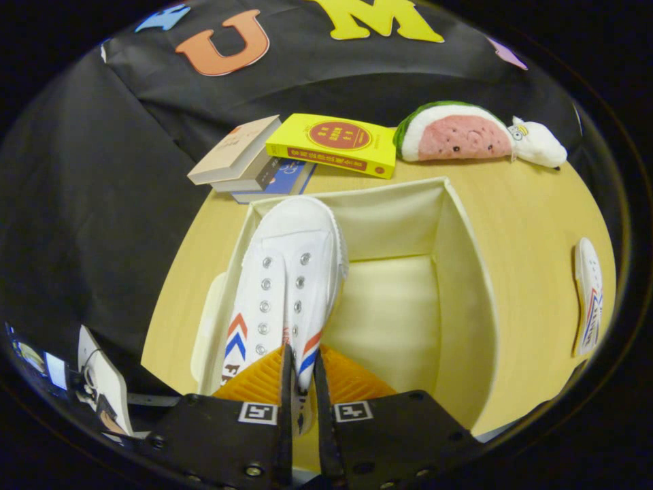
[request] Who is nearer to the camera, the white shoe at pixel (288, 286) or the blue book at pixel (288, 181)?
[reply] The white shoe.
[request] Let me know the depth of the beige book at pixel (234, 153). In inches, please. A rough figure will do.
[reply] 16 inches.
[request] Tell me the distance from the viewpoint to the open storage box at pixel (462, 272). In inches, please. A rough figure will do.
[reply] Roughly 6 inches.
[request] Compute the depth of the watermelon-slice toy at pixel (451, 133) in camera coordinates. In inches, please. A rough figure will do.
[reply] Close to 13 inches.
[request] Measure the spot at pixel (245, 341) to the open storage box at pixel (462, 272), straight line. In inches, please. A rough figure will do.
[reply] I'd say 7 inches.
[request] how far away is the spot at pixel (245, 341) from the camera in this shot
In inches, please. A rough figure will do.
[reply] The camera is 5 inches from the spot at pixel (245, 341).
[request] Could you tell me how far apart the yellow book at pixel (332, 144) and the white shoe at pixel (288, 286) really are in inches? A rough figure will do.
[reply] It comes to 14 inches.
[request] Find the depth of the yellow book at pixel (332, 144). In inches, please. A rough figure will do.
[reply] The camera is 15 inches from the yellow book at pixel (332, 144).
